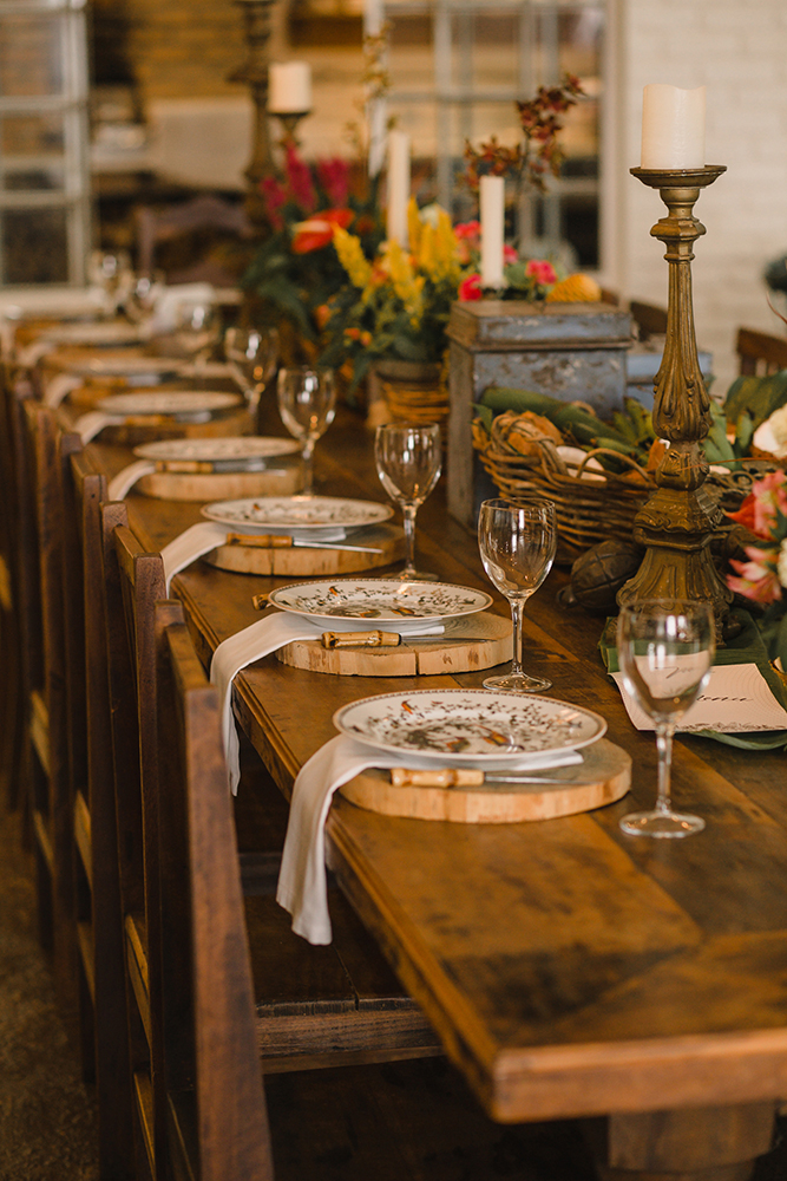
- the round wood slice charger at (x=499, y=797) size along longest axis: 0.26 metres
- viewer distance to the ornate brass candlestick at (x=677, y=423): 2.46 metres
- the wine glass at (x=664, y=689) est. width: 0.07 metres
- the stacked plate at (x=469, y=726) estimated length: 0.27 metres
- the white linen napkin at (x=314, y=817) span across: 0.16 metres
- the ornate brass candlestick at (x=677, y=423) longest visible dimension: 0.47 metres
